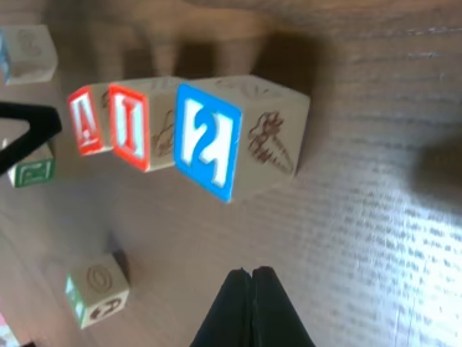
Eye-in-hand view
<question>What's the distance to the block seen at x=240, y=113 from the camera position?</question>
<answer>10.7 centimeters</answer>
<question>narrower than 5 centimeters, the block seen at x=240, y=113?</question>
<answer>yes</answer>
